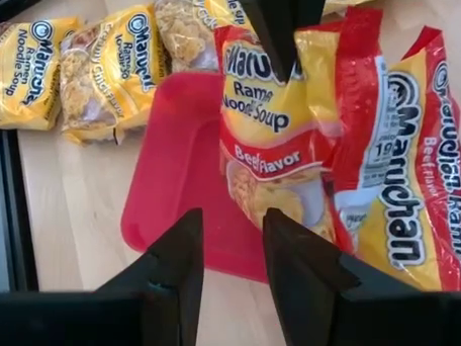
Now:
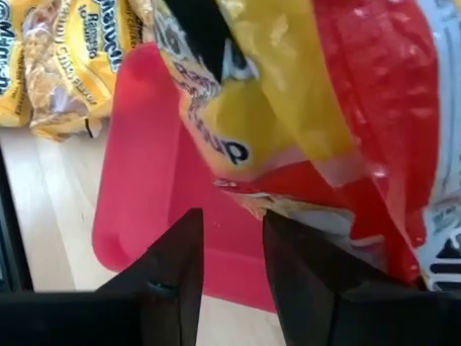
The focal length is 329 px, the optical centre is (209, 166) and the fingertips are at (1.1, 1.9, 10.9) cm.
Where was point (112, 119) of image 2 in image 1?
[147, 128]
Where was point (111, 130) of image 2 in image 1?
[145, 136]
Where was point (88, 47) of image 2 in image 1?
[121, 69]
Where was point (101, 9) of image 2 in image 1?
[135, 40]
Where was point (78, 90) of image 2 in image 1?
[110, 103]
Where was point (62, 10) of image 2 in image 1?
[100, 36]
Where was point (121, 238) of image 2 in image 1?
[142, 229]
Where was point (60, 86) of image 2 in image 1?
[93, 98]
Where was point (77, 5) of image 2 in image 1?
[114, 34]
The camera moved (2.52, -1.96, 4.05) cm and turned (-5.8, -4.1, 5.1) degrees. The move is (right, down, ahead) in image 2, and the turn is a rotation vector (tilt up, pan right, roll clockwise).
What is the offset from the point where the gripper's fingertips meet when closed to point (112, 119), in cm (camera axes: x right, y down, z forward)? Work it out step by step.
Same point in image 1: (147, 128)
Lens distortion: small
Corrected for the turn = (147, 128) rotated by (5.8, 4.1, -5.1) degrees = (166, 99)
Disparity in x = 166 - 112 = 54 px
Pixels from centre = 166 - 209 = -43 px
Depth = (focal length × move right - pixels from centre × move ahead) / disparity = (329 × 2.52 - (-43) × 4.05) / 54 = (829.08 - (-174.15)) / 54 = 1003.23 / 54 = 18.6 cm
Right of the camera = (x - centre x) × depth / focal length = (112 - 209) × 18.6 / 329 = -5.5 cm
Down from the camera = (y - centre y) × depth / focal length = (119 - 166) × 18.6 / 329 = -2.7 cm
Offset = (right, down, depth) - fingertips = (-5.5, -2.7, 18.6) - (1.1, 1.9, 10.9) = (-6.6, -4.6, 7.7) cm
Between the fingers? no
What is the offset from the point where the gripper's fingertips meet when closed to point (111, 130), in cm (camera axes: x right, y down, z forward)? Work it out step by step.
Same point in image 1: (145, 136)
Lens distortion: small
Corrected for the turn = (145, 136) rotated by (5.8, 4.1, -5.1) degrees = (165, 107)
Disparity in x = 165 - 111 = 54 px
Pixels from centre = 165 - 209 = -44 px
Depth = (focal length × move right - pixels from centre × move ahead) / disparity = (329 × 2.52 - (-44) × 4.05) / 54 = (829.08 - (-178.2)) / 54 = 1007.28 / 54 = 18.7 cm
Right of the camera = (x - centre x) × depth / focal length = (111 - 209) × 18.7 / 329 = -5.6 cm
Down from the camera = (y - centre y) × depth / focal length = (130 - 166) × 18.7 / 329 = -2.0 cm
Offset = (right, down, depth) - fingertips = (-5.6, -2.0, 18.7) - (1.1, 1.9, 10.9) = (-6.7, -3.9, 7.8) cm
Between the fingers? no
